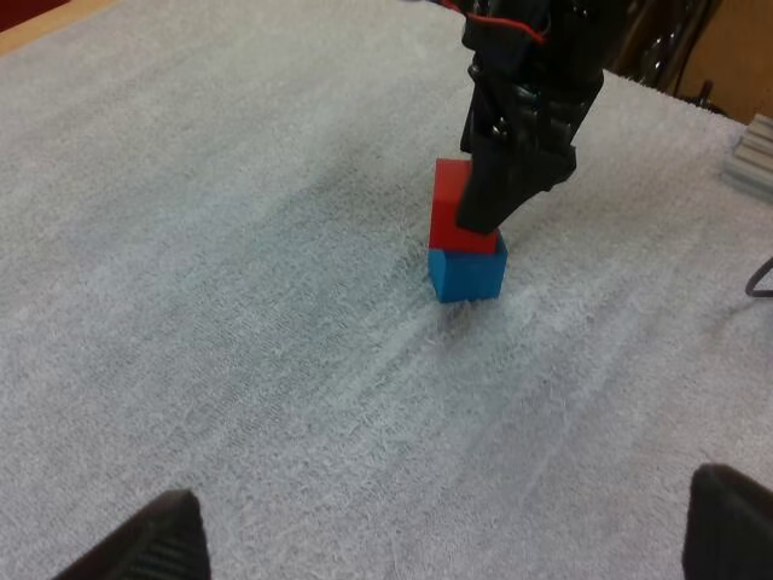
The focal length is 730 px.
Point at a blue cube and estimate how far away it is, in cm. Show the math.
Position in the image: (463, 277)
Opposite edges: (433, 281), (505, 262)
Apparent size = sqrt((505 - 433)^2 + (281 - 262)^2) = 74 px
Physical size: about 4.6 cm
Distance = focal length * physical size / apparent size = 730 * 4.6 / 74 = 45.4 cm
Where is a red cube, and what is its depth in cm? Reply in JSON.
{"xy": [452, 172], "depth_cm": 42.5}
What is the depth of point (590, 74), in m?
0.337
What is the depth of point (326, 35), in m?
0.666
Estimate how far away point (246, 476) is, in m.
0.368
